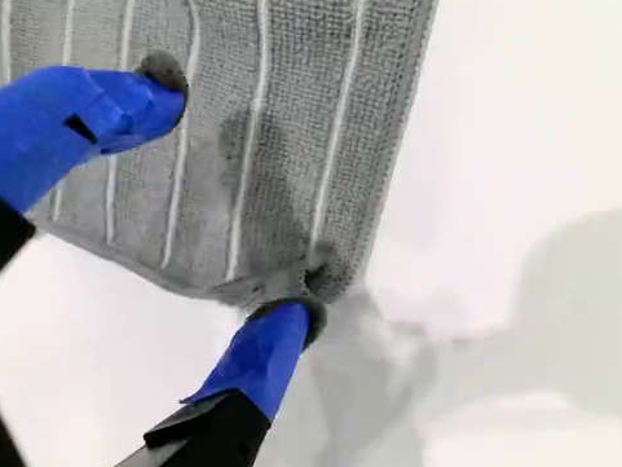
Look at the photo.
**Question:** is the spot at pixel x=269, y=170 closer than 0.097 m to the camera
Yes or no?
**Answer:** no

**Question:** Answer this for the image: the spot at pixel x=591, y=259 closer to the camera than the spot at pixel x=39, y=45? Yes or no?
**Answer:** yes

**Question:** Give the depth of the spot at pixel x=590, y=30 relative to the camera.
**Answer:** 0.131 m

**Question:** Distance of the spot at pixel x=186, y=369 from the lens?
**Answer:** 0.211 m

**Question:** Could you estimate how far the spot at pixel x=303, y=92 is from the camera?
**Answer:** 0.162 m

